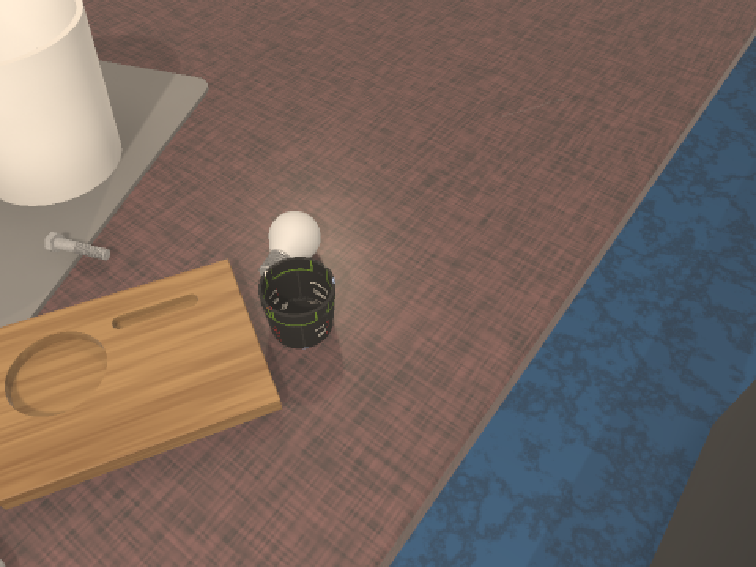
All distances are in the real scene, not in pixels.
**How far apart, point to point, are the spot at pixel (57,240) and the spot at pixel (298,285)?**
12.7 cm

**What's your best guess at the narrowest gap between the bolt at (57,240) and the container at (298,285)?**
9.0 cm

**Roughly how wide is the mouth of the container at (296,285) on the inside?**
3.1 cm

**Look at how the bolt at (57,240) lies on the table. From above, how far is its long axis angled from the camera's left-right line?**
16°

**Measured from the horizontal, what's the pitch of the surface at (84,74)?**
85°

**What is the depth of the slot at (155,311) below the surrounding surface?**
0.4 cm

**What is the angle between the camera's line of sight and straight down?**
39°

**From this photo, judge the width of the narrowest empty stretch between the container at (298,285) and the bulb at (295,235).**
0.3 cm

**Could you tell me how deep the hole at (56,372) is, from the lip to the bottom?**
0.6 cm

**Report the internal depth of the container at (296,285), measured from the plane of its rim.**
2.5 cm

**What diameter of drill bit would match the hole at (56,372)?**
4.2 cm

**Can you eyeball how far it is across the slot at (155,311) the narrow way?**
0.8 cm

